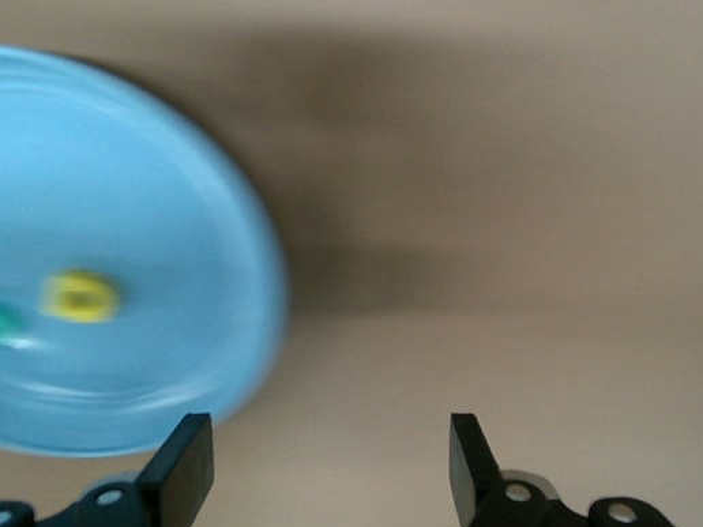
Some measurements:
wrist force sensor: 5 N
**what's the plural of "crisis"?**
Crises

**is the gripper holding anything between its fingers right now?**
No, nothing between them.

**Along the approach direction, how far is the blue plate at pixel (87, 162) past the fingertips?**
About 6 cm

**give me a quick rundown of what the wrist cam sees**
A round blue dish sits on a plain beige surface, partly cut off at the left edge, with a small yellow item and a bit of something green on it. Two black gripper fingers show at the bottom, and soft shadows fall across the surface. The image is a bit blurry.

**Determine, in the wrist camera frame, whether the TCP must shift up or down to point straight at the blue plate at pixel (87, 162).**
Up

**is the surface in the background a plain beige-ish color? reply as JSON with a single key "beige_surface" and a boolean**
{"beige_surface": true}

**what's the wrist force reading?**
5 N

